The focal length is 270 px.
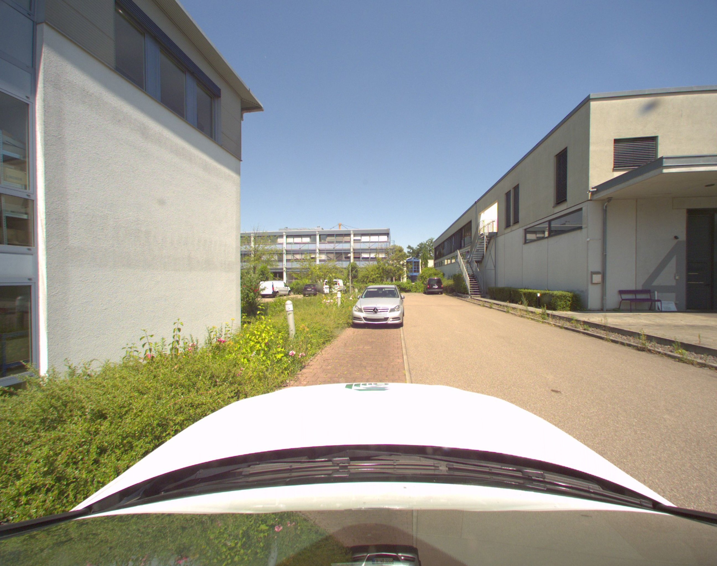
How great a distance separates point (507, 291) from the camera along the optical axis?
55.8ft

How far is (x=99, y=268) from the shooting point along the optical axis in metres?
5.76

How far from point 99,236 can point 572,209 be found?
674 inches

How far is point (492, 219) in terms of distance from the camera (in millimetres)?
26478

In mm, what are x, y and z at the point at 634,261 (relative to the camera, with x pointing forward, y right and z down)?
(11328, 11443, -819)

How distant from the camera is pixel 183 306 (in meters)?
7.88

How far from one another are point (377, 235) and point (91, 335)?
4172 centimetres

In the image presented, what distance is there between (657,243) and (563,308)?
179 inches

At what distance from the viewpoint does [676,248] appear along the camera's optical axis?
11.1 metres

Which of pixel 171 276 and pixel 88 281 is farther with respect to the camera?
pixel 171 276

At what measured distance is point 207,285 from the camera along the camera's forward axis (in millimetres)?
8879

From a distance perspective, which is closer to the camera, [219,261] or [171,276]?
[171,276]

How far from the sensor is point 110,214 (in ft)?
19.5

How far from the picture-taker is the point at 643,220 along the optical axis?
11275mm

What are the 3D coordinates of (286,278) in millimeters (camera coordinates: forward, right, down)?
(47720, -13608, -527)

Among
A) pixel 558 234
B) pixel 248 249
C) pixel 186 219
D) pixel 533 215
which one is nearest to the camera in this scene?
pixel 186 219

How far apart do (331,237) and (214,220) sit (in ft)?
134

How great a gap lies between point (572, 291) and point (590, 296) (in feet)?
2.16

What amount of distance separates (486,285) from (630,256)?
13261 millimetres

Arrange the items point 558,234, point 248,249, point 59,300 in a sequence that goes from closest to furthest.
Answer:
point 59,300 → point 558,234 → point 248,249

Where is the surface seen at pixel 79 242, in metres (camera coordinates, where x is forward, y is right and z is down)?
(5.40, -5.71, -0.78)

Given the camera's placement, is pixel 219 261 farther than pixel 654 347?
Yes

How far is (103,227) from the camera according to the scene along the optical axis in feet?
19.1
